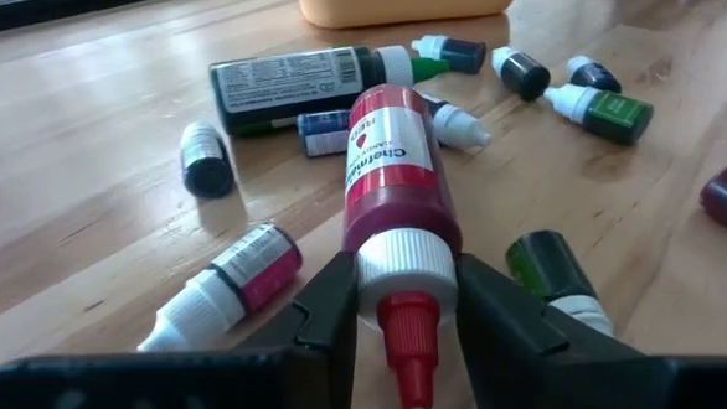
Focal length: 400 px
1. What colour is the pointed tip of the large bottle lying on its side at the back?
Bright green
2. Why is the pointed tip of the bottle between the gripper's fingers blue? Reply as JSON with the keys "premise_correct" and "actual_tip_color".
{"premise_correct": false, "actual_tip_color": "red"}
3. What's the distance from my viewpoint to the spot at pixel (6, 304) (centimetres)? A rough figure will do. Answer in JSON.
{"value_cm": 13}
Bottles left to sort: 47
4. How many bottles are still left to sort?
There are 47 bottles left to sort.
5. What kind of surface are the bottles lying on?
The bottles are lying on a light wooden surface.
6. Do you think the spot at pixel (534, 94) or the big red bottle at (395, 182) is closer to the camera? Answer in JSON.
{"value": "big red bottle at (395, 182)"}
7. How much extra depth does the spot at pixel (108, 76) have over the spot at pixel (480, 205) (centimetres)? A rough figure will do. Answer in JSON.
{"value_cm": 12}
8. The spot at pixel (235, 336) is how far from the camera (centimetres)? A rough figure will do. Answer in JSON.
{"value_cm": 12}
